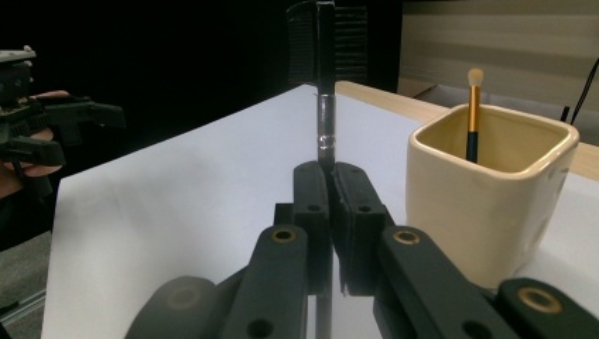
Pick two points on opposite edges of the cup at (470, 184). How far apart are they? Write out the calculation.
Actual span ≈ 10.7 cm
Opposite edges: (407, 160), (552, 215)
Apparent span = √((552 - 407)² + (215 - 160)²) = 155 px
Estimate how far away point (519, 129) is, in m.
0.222
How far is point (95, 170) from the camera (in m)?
0.513
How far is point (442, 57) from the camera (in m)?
1.502
